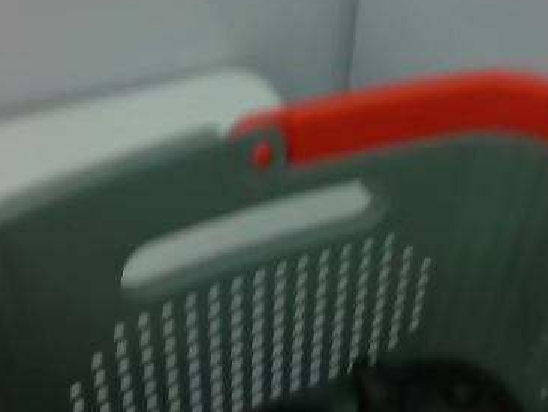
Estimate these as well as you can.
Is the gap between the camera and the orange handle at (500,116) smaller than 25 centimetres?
no
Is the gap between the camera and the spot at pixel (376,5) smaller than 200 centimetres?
yes
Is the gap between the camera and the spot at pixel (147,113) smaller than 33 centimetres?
no
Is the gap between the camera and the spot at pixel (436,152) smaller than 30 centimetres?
no
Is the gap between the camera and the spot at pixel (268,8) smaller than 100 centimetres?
yes
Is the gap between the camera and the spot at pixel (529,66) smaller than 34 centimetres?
no
